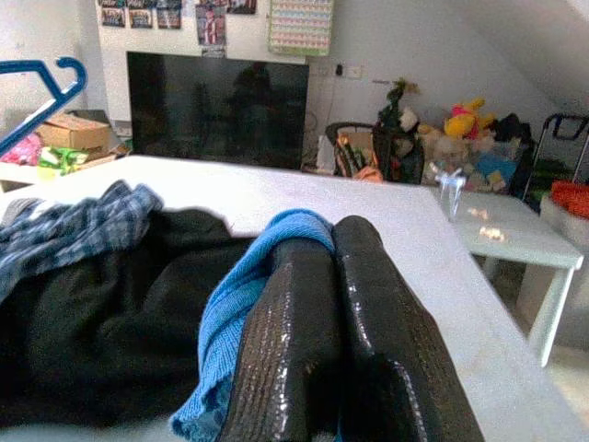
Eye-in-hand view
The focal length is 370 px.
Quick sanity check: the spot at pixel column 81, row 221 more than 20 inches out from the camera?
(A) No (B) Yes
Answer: (A) No
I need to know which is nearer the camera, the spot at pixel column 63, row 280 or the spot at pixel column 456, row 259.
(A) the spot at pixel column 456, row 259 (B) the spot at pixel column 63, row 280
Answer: (B) the spot at pixel column 63, row 280
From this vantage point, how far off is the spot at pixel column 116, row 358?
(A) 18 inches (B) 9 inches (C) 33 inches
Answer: (B) 9 inches
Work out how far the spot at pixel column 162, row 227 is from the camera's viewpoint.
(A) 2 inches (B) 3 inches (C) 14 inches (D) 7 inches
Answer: (C) 14 inches
